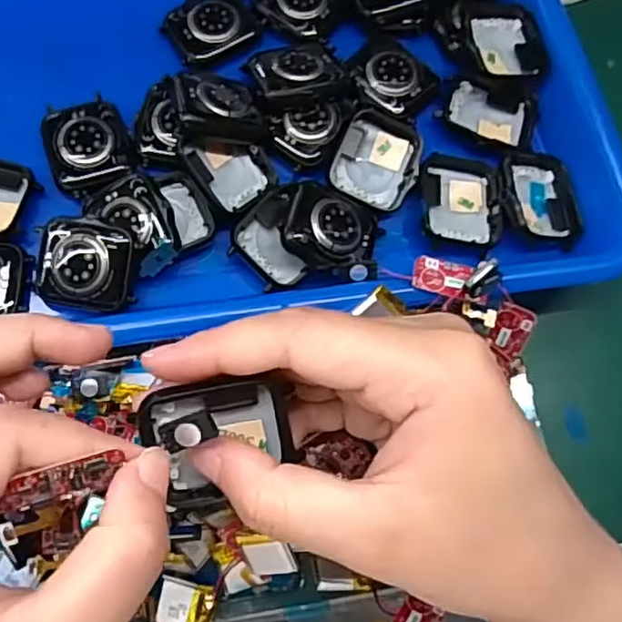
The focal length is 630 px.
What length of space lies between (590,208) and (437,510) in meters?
0.193

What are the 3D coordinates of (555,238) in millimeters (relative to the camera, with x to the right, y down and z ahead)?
(109, -34, 307)

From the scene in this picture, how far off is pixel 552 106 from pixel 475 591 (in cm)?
23.6

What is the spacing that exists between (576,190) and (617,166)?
1.9cm

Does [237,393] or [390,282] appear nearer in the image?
[237,393]

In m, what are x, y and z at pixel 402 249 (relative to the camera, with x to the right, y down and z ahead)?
(0.040, -0.028, 0.296)

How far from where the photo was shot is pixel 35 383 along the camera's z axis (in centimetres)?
17.3

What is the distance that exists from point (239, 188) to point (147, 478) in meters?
0.157

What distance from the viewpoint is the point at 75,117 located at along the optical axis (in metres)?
0.268

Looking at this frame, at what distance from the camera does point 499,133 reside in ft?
1.049

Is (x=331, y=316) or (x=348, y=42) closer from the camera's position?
(x=331, y=316)

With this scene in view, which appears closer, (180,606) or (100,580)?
(100,580)

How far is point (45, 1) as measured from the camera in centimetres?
29.4

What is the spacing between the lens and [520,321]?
0.887 feet

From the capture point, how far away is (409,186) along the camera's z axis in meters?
0.296

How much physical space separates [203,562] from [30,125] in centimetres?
20.1

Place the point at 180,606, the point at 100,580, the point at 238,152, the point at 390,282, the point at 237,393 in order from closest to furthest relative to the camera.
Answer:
the point at 100,580, the point at 237,393, the point at 180,606, the point at 390,282, the point at 238,152

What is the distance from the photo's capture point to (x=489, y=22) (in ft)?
1.070

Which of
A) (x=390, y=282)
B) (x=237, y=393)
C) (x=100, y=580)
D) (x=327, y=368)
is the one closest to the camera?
(x=100, y=580)

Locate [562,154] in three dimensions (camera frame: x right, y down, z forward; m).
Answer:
(0.115, -0.074, 0.315)

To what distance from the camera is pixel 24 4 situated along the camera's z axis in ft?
0.947

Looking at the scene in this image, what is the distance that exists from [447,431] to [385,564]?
3.7 cm

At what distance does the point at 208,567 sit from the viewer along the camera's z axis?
0.246 metres
